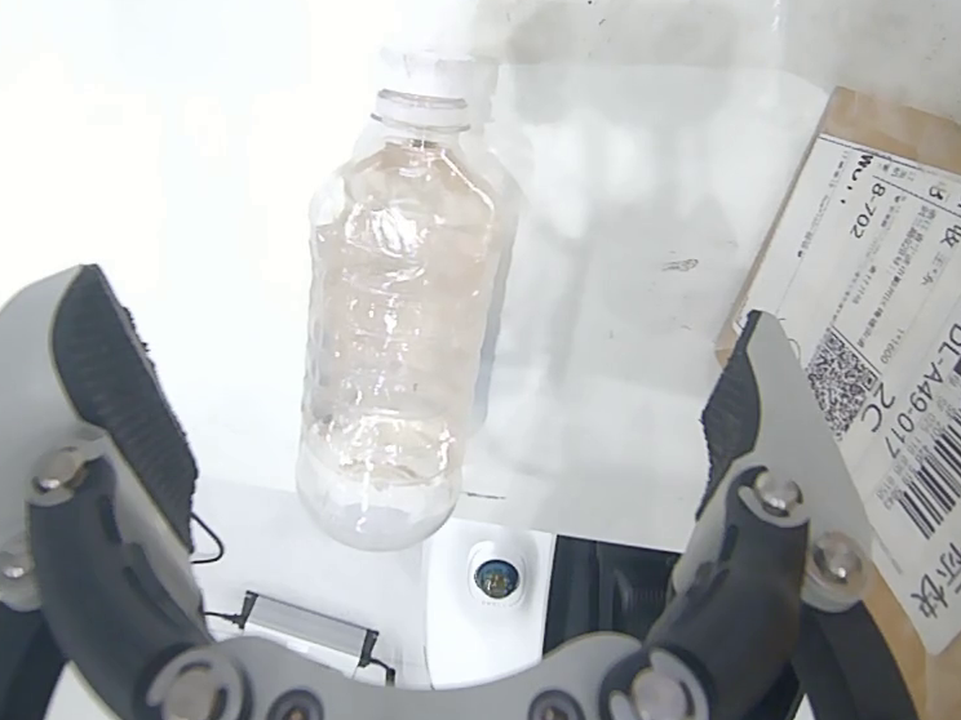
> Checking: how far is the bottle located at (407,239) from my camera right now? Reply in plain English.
From where the picture was taken, the bottle located at (407,239) is about 19.6cm away.
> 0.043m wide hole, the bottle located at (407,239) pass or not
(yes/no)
no
